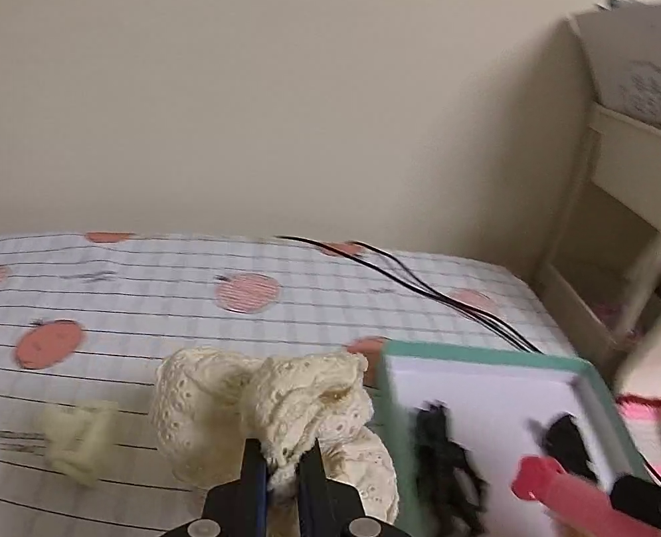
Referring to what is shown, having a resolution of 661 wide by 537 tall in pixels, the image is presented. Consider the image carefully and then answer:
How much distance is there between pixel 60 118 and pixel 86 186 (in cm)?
10.3

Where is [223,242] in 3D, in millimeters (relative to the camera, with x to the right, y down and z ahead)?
(-126, -33, 477)

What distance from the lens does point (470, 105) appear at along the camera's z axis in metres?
0.49

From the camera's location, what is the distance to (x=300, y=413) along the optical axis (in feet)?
0.35

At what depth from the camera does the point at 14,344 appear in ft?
0.90

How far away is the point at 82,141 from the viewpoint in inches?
17.19

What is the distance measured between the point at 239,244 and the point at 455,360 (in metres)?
0.28

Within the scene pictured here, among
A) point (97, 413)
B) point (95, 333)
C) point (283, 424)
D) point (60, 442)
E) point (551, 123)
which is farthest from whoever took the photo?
point (551, 123)

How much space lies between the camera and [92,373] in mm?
268

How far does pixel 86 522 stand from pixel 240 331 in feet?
0.67

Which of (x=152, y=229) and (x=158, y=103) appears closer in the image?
(x=158, y=103)

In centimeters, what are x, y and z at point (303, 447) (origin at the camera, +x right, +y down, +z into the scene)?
(-0.7, 4.8, 10.2)

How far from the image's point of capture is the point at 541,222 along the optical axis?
58.3 cm

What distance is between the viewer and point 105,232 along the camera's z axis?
1.510 feet

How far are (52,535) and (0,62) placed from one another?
551 millimetres

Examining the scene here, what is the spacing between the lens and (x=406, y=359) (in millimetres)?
323

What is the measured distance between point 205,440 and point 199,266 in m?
0.32

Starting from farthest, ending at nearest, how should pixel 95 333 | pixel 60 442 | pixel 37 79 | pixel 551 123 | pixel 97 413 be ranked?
pixel 551 123 > pixel 37 79 > pixel 95 333 > pixel 97 413 > pixel 60 442

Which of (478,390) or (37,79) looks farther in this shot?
(37,79)

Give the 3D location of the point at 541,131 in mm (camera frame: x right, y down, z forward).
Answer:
(304, -208, 512)

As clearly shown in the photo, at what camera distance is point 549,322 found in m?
0.46

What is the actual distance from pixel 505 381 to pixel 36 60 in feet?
2.09
